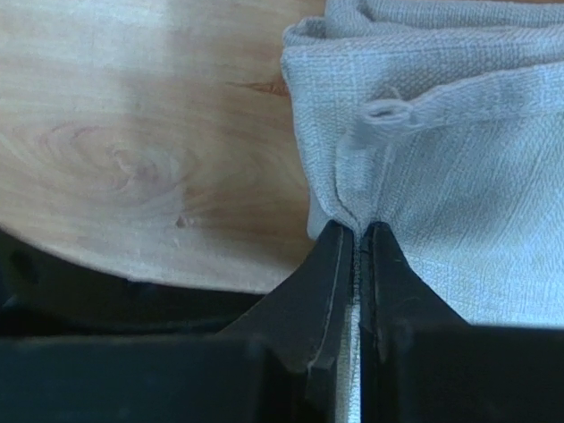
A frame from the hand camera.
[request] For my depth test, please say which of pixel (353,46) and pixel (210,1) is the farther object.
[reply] Pixel (210,1).
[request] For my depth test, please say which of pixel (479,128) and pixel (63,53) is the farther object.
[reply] Pixel (63,53).
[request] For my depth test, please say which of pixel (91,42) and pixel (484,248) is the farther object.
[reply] Pixel (91,42).
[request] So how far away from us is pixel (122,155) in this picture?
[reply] 19.5 cm.
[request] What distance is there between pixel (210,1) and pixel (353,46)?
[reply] 5.1 cm.
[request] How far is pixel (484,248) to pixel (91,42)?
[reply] 12.8 cm.
